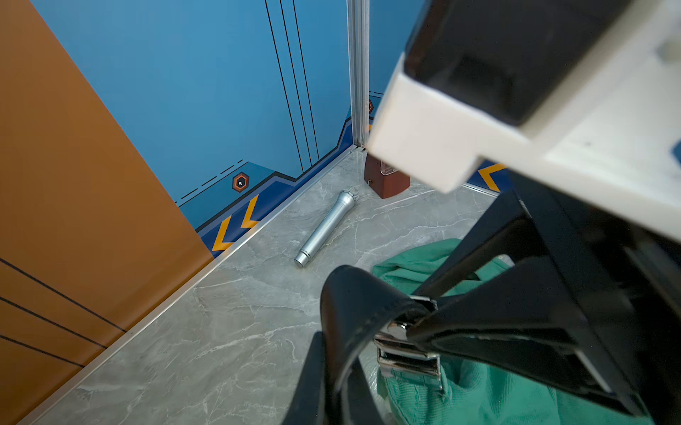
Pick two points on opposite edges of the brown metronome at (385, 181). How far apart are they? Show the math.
Actual size ≈ 11.7 cm
Edge pixels: (364, 170), (402, 191)
Size in pixels = √((402 − 364)² + (191 − 170)²) = 43 px
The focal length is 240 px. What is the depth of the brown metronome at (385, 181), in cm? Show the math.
Distance from the camera = focal length × actual size / size in pixels = 240 × 11.7 / 43 = 65.3 cm
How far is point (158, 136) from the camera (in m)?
0.403
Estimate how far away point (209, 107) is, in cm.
45.2
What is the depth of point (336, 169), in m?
0.744
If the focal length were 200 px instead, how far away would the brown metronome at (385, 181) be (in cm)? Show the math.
Distance from the camera = focal length × actual size / size in pixels = 200 × 11.7 / 43 = 54.4 cm
